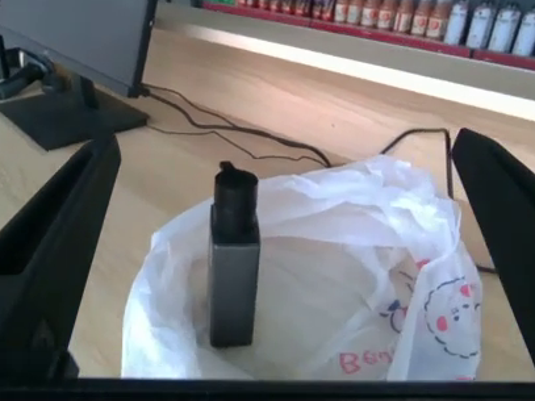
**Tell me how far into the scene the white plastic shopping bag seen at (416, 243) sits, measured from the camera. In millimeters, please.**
Roughly 395mm.

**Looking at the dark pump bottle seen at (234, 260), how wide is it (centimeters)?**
Best guess: 3.3cm.

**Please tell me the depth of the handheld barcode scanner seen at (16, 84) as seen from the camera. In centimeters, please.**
Somewhere near 78.5cm.

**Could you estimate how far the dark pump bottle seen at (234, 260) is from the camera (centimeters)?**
Close to 29.5cm.

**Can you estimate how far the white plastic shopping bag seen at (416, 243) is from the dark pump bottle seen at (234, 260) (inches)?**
It comes to 7.5in.

